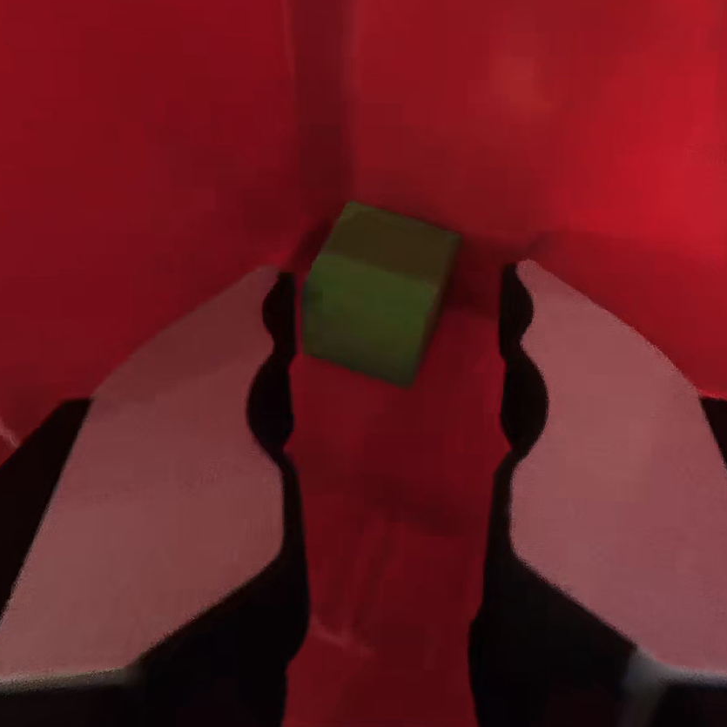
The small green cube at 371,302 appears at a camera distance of 5.4 inches.
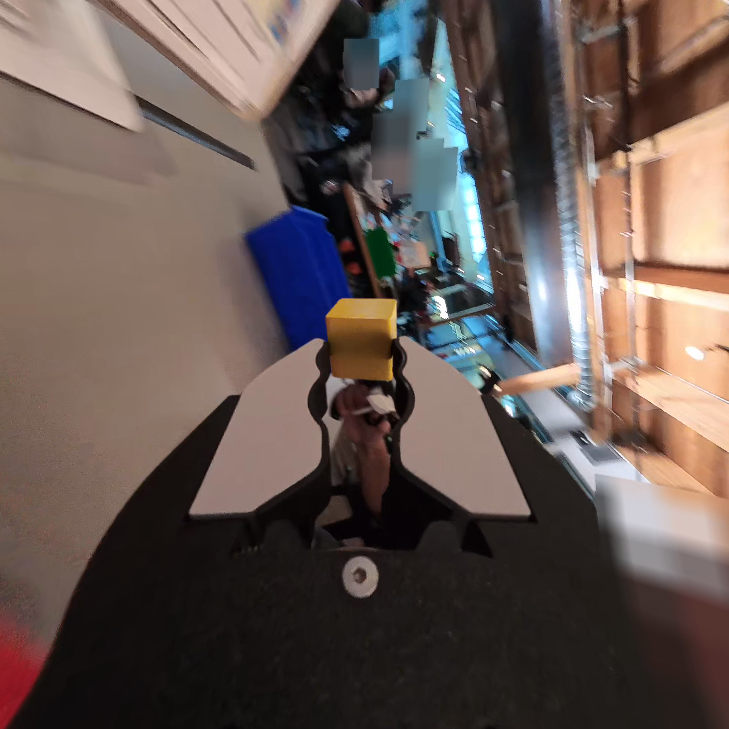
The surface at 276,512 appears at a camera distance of 2.5 inches.
